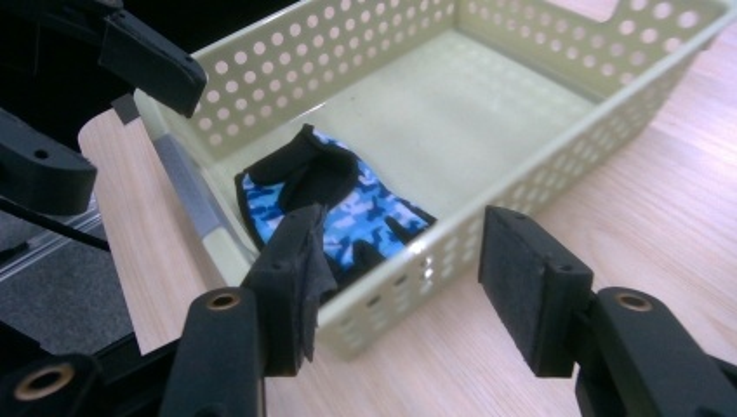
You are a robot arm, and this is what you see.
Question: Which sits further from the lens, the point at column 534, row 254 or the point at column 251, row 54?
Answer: point at column 251, row 54

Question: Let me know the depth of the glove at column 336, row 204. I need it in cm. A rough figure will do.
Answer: 22

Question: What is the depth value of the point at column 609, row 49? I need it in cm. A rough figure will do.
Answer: 26

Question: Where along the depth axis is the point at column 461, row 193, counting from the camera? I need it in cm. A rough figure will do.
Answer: 26

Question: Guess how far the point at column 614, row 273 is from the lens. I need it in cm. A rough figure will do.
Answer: 21

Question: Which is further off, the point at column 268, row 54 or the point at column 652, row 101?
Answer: point at column 268, row 54

